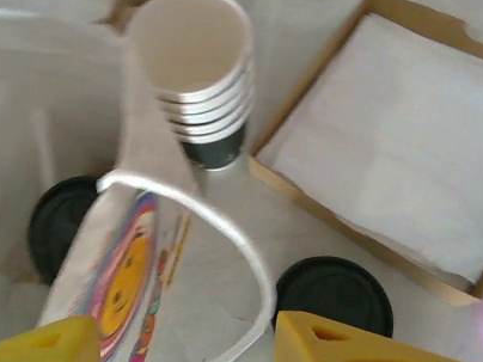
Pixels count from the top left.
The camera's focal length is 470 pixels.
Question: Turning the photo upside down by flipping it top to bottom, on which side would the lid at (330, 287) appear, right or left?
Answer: right

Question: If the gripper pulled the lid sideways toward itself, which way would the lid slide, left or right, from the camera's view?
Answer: left

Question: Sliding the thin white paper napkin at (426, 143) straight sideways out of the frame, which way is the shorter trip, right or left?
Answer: right

